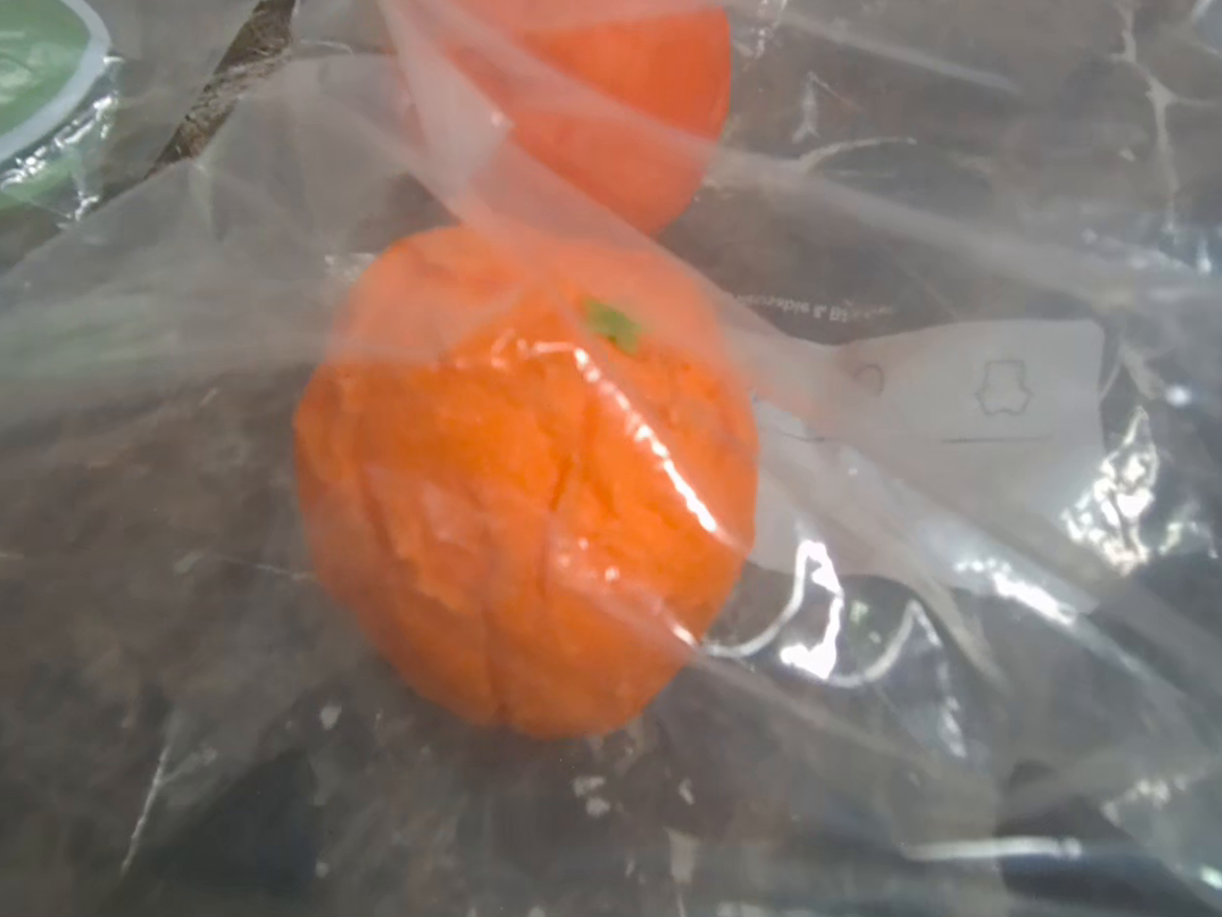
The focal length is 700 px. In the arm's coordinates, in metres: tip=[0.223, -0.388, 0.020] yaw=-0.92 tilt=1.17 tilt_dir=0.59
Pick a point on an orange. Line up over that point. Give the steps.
Orange: at (522, 423)
Where the gripper would land: (637, 818)
Offset right in the picture: about -0.022 m
Offset up in the picture: about 0.037 m
Picture right, in the arm's axes = (cos(yaw), sin(yaw)) = (cos(-0.92), sin(-0.92)) = (0.606, -0.796)
Picture up, in the arm's axes = (-sin(yaw), cos(yaw)) = (0.796, 0.606)
Move = offset right * picture right + offset up * picture up = -0.022 * (0.606, -0.796) + 0.037 * (0.796, 0.606) = (0.016, 0.040) m
New position = tip + move = (0.223, -0.388) + (0.016, 0.040) = (0.239, -0.348) m
Length of the move = sqrt(0.016^2 + 0.040^2) = 0.043 m
Lined up already (within 0.02 m)? 0.043 >= 0.02, so no
